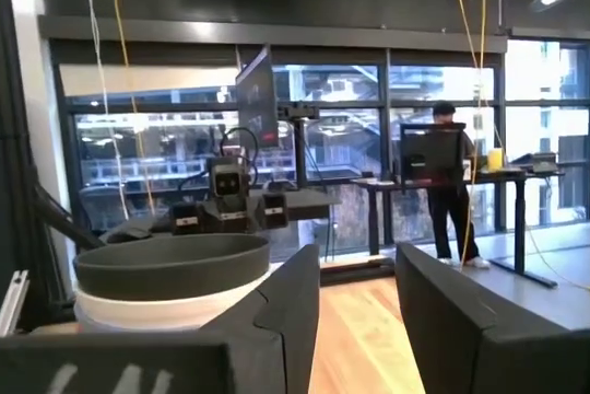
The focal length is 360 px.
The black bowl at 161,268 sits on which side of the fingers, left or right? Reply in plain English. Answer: The black bowl? left.
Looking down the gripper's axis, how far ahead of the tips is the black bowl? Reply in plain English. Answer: About 10.0 cm.
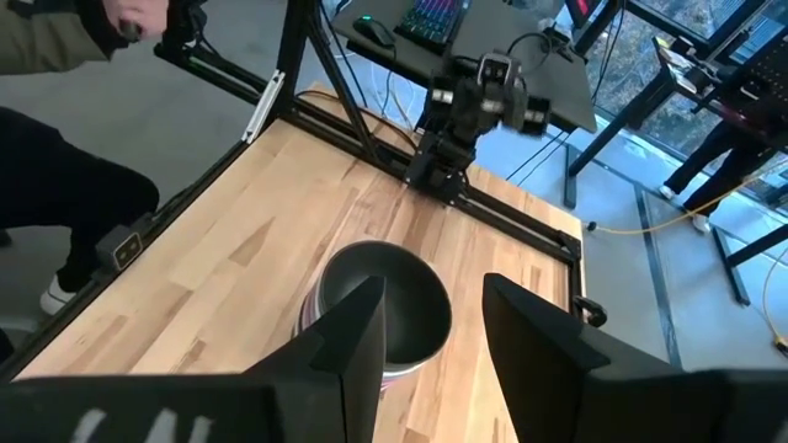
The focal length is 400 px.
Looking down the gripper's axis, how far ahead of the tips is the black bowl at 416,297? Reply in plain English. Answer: About 31.7 cm.
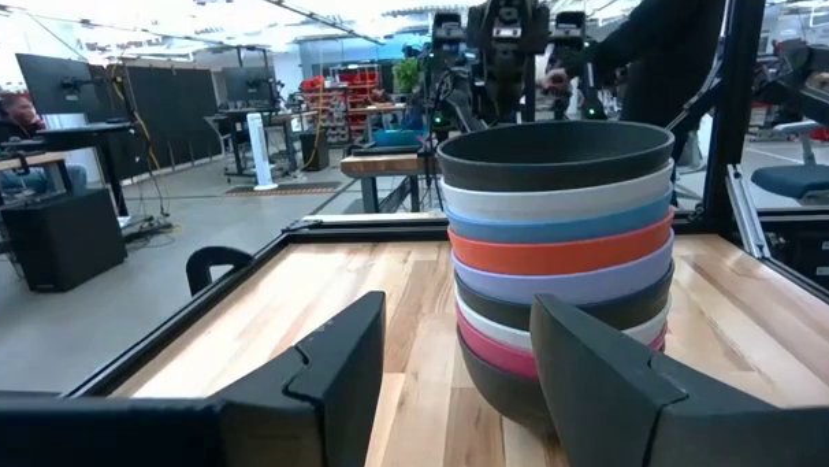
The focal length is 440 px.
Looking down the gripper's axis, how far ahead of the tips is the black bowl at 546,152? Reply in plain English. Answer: About 25.0 cm.
